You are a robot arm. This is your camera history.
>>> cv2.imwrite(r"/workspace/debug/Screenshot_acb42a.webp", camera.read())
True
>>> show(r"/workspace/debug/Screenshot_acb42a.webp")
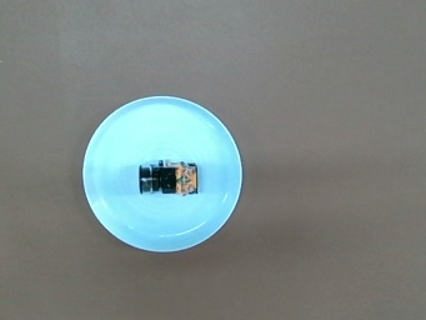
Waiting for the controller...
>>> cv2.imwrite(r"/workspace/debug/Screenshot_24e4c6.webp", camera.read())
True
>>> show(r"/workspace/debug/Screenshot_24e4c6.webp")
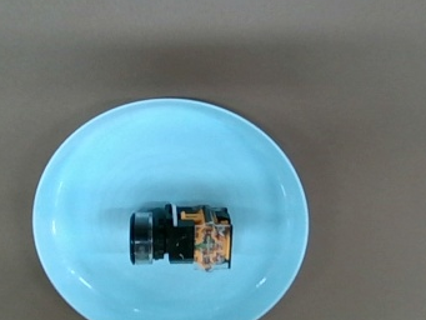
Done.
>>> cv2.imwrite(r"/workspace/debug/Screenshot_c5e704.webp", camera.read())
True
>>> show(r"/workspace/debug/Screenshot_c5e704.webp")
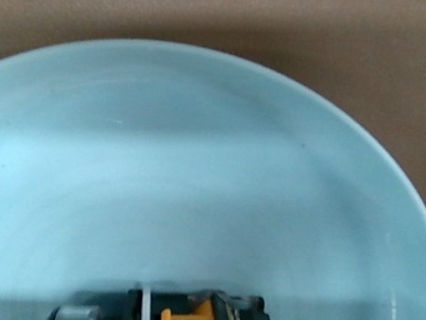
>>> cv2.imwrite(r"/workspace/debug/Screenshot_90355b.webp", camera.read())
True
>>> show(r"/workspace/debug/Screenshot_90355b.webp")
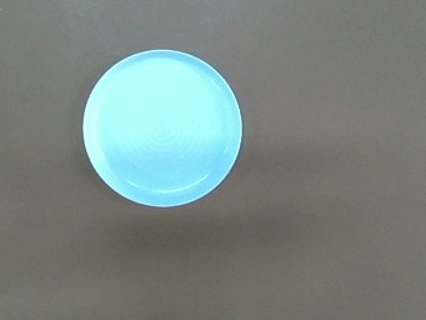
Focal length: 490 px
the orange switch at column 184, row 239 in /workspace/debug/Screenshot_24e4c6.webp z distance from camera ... 310 millimetres.
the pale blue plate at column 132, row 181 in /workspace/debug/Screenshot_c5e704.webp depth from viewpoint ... 146 millimetres.
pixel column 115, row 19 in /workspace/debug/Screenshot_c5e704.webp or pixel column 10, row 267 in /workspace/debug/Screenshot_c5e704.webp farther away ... Pixel column 10, row 267 in /workspace/debug/Screenshot_c5e704.webp.
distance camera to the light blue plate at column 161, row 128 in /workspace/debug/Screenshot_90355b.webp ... 582 millimetres.
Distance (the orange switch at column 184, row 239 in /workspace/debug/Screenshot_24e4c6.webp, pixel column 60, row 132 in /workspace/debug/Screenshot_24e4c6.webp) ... 108 millimetres.
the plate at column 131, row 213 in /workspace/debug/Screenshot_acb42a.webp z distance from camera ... 587 millimetres.
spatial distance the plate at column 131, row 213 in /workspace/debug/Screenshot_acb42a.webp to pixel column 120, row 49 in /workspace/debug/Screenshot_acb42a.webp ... 195 millimetres.
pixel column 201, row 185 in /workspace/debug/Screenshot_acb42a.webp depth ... 586 millimetres.
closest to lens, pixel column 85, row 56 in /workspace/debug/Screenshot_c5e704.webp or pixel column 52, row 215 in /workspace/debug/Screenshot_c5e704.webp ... Pixel column 85, row 56 in /workspace/debug/Screenshot_c5e704.webp.
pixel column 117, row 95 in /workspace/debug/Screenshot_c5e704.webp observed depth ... 135 millimetres.
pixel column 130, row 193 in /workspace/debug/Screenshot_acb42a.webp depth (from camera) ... 583 millimetres.
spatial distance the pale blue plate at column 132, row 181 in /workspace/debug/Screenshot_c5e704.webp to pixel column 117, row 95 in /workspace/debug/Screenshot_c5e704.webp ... 27 millimetres.
